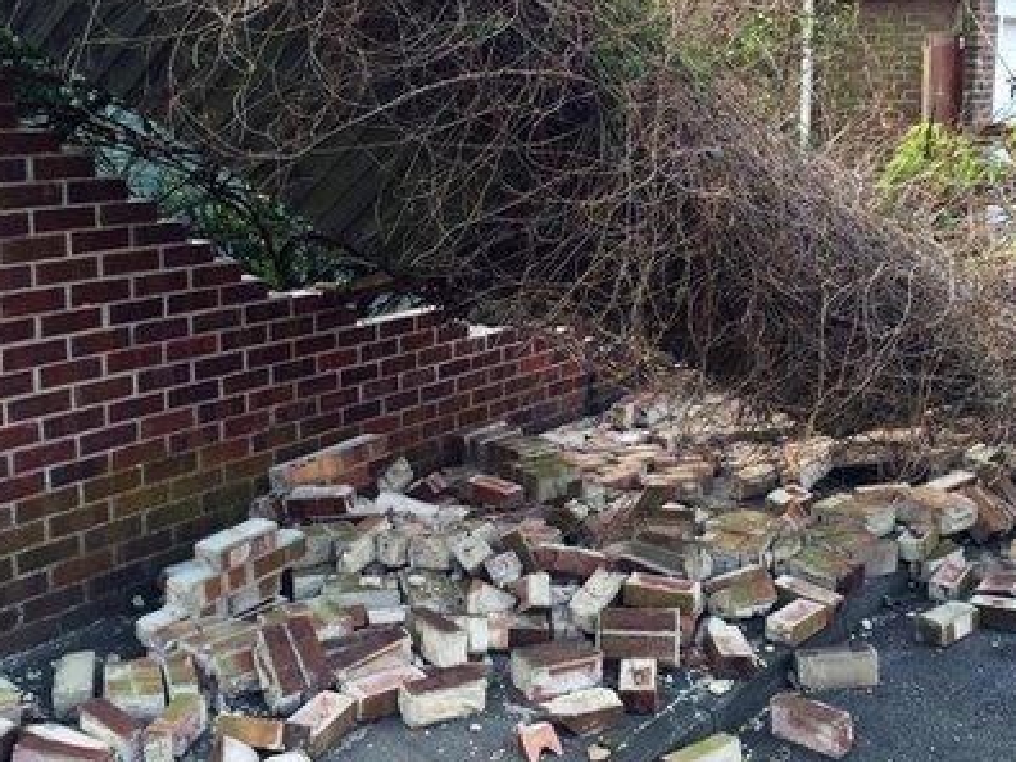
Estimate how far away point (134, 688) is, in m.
3.695
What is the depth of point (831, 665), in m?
4.371
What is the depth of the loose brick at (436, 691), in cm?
384.2
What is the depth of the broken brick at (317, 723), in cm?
364.6
